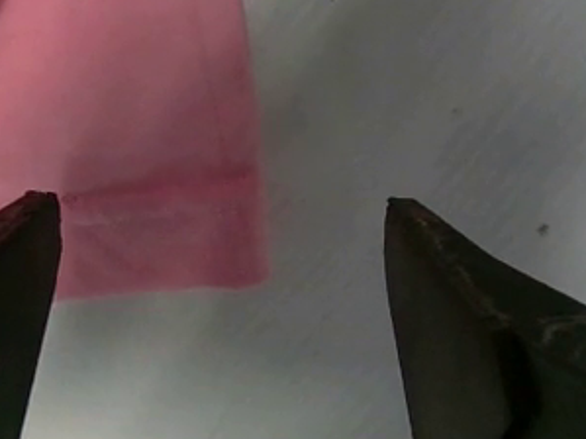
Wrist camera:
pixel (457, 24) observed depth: 15.0 centimetres
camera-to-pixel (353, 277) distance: 17.6 centimetres
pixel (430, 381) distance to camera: 11.5 centimetres
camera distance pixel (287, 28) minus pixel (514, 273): 4.2 centimetres
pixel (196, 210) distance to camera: 16.5 centimetres
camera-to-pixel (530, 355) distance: 7.7 centimetres
